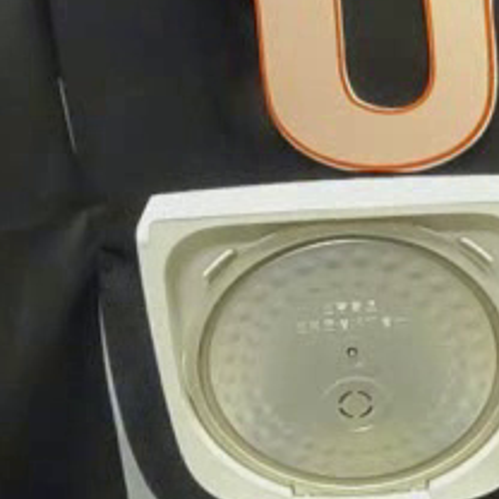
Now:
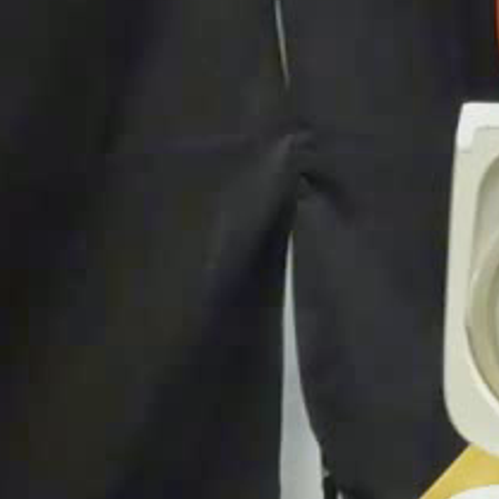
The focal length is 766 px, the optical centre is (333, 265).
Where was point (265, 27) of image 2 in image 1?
[48, 105]
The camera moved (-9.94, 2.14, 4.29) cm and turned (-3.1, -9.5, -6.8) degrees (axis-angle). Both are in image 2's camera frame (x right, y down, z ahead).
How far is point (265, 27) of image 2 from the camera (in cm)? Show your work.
In image 1: (48, 105)
Lens distortion: too large to triangulate
Estimated depth ~ 97.9 cm
